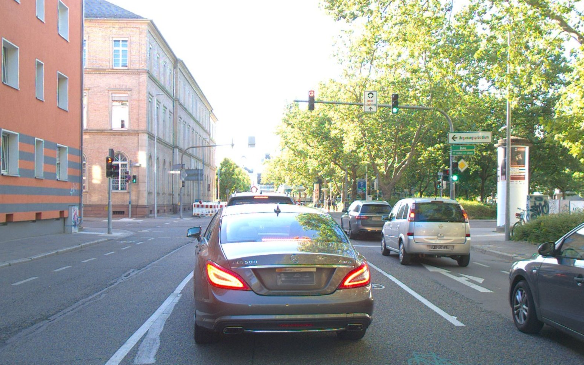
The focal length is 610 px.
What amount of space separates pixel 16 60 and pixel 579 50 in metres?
17.4

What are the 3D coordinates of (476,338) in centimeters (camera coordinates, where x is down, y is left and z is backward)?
(168, -208, -689)

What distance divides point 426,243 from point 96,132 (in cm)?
3438

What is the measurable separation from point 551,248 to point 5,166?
722 inches

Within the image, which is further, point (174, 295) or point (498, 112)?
point (498, 112)

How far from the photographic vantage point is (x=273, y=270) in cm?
563

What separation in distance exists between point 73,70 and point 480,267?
1904cm

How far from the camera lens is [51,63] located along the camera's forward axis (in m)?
23.4

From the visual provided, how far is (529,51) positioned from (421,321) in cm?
1338

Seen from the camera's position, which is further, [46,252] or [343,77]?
[343,77]

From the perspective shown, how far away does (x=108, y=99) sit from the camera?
4409 cm

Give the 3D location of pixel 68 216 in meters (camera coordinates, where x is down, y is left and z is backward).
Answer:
(1.36, 9.31, -25.37)

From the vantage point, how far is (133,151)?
144 feet

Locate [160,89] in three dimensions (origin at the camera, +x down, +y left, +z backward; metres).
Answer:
(-7.20, 10.65, -49.74)

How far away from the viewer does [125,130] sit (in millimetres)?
44056

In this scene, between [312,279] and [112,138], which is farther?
[112,138]

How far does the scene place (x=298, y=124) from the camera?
235ft

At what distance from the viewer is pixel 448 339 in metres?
6.85

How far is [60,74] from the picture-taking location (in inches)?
963

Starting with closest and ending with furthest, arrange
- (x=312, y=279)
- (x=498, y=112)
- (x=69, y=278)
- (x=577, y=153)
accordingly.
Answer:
1. (x=312, y=279)
2. (x=69, y=278)
3. (x=577, y=153)
4. (x=498, y=112)

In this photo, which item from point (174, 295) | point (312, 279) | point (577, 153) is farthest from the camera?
point (577, 153)

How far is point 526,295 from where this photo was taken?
7436 mm

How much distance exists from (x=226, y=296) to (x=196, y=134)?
67519 millimetres
